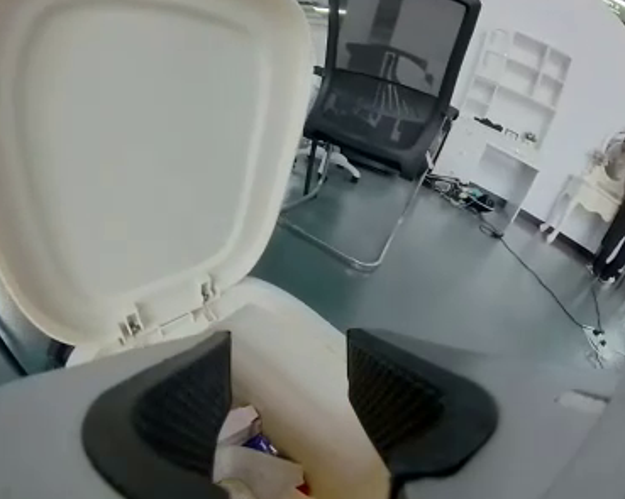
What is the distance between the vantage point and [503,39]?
1.91 metres

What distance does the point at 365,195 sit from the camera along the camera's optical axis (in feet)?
5.51

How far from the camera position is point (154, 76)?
89mm

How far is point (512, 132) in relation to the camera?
232.6 centimetres

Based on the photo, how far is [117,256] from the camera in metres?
0.13

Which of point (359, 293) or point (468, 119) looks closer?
point (359, 293)

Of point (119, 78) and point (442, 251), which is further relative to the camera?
point (442, 251)

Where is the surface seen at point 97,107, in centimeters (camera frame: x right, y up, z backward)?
(-9.4, 5.9, -7.8)

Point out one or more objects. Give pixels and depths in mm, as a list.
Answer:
- bin [307, 330]: 233 mm

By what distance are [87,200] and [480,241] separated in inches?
78.85

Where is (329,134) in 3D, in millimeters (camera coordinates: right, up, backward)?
(67, 417, -868)

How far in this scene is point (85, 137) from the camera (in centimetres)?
8.2

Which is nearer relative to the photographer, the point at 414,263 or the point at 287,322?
the point at 287,322

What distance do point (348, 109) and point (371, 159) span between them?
20.8 centimetres

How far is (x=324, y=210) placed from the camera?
1325 millimetres

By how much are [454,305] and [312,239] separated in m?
0.65

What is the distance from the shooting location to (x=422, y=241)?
4.543 ft

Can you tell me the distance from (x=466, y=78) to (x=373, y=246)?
264.0 cm
